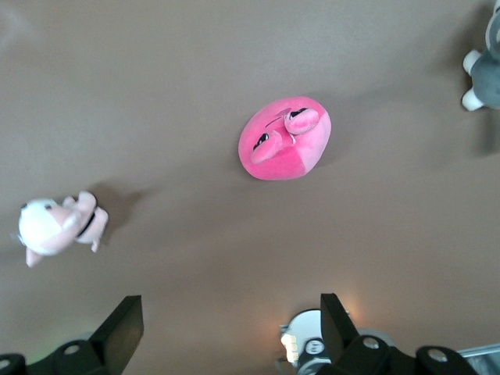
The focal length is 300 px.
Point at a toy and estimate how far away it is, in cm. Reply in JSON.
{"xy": [283, 140], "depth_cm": 50.7}
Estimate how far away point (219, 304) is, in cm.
80.9
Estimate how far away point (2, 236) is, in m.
0.802
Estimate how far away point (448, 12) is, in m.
0.566
